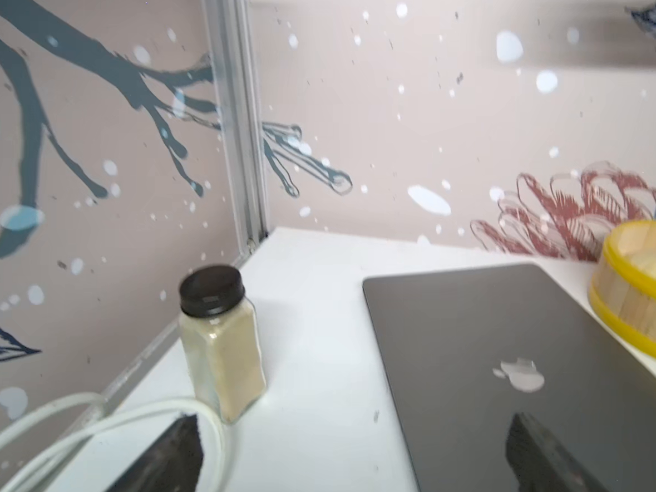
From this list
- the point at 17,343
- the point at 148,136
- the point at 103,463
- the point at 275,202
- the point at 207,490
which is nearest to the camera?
the point at 207,490

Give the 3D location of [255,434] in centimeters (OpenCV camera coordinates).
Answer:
(-5.2, 12.9, 28.8)

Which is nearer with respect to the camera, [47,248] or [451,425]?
[451,425]

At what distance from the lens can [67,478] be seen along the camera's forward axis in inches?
10.68

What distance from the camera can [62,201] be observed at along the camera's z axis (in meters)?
0.324

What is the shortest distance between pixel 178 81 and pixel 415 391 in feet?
1.287

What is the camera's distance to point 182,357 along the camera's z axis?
357 millimetres

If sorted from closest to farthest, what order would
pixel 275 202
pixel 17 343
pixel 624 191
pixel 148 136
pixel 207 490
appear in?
pixel 207 490 → pixel 17 343 → pixel 148 136 → pixel 624 191 → pixel 275 202

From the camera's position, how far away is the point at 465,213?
511 millimetres

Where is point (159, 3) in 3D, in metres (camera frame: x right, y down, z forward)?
(-0.177, -0.241, 0.390)

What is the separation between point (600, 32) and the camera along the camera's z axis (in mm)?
389

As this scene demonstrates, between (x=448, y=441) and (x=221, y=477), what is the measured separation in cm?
15.3

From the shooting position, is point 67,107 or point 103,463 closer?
point 103,463

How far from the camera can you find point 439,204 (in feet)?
1.691

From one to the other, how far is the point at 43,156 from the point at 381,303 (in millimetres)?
318

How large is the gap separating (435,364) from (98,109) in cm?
36.5

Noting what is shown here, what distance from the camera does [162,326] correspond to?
1.472 ft

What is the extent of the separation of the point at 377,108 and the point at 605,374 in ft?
1.198

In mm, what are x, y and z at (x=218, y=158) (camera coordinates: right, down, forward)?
(-147, -113, 510)

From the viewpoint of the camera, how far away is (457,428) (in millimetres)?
268

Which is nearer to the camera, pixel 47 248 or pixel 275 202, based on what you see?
pixel 47 248

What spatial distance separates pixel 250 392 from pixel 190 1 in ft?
1.343

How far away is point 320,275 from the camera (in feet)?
1.501
